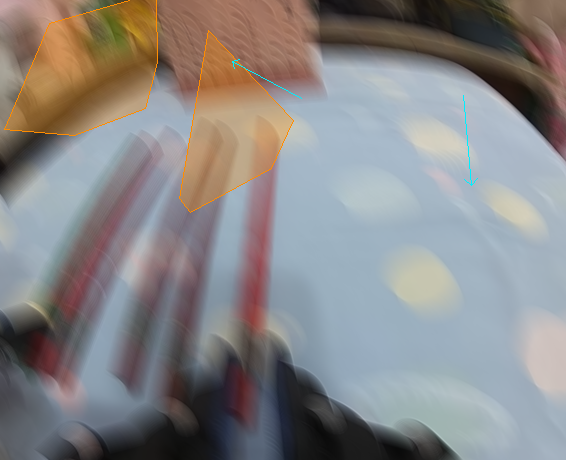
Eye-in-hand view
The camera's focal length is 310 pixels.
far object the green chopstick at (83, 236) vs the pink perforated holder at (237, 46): the pink perforated holder
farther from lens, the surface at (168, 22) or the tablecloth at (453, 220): the surface at (168, 22)
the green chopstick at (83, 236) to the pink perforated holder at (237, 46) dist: 274 mm
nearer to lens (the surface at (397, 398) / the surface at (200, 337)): the surface at (397, 398)
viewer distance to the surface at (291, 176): 214 mm
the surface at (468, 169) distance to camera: 211 mm
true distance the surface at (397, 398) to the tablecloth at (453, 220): 115 mm
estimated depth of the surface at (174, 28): 308 mm
